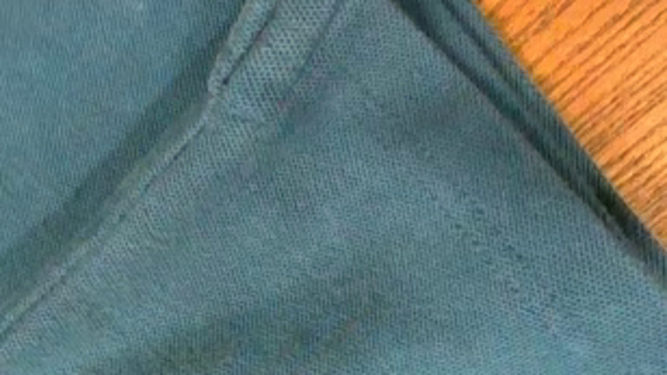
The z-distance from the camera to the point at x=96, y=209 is 17.6 centimeters.
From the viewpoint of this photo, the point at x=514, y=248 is 15.6 centimeters away.
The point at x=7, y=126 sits 17.5 centimeters from the camera.
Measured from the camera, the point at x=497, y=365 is 16.2 centimeters away.
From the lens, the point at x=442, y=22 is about 15.1 centimeters away.
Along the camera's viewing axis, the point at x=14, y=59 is 17.1 centimeters out.
